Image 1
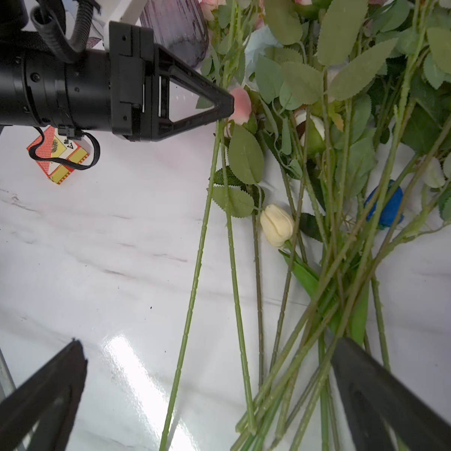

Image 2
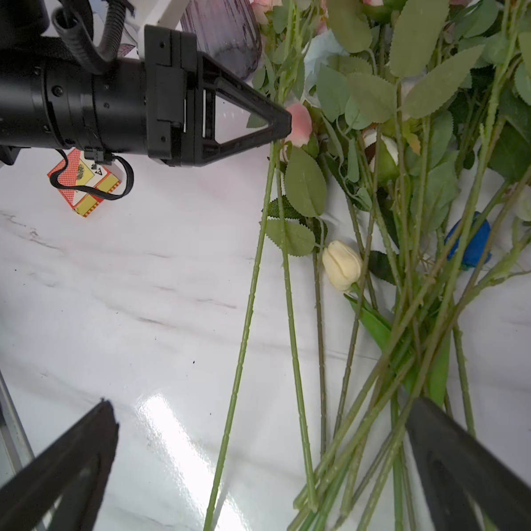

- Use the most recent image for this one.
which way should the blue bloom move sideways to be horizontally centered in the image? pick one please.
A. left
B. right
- A.
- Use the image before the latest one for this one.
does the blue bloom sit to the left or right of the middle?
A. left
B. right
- B.
